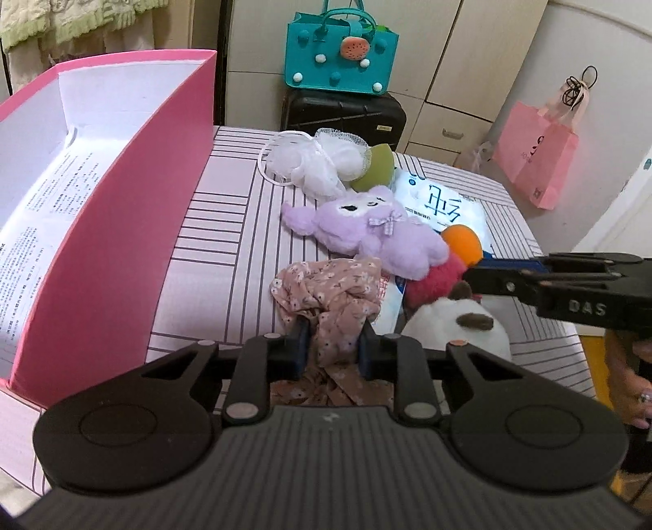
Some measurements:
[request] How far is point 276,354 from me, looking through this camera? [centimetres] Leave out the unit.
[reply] 9.9
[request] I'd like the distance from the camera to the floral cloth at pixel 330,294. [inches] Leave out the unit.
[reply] 5.8
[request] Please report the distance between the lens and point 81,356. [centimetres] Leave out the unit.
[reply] 8.4
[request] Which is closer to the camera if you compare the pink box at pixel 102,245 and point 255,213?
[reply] pink box at pixel 102,245
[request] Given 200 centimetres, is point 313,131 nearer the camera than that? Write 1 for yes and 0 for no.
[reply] 1
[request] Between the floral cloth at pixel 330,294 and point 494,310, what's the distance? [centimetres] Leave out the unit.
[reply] 17.9
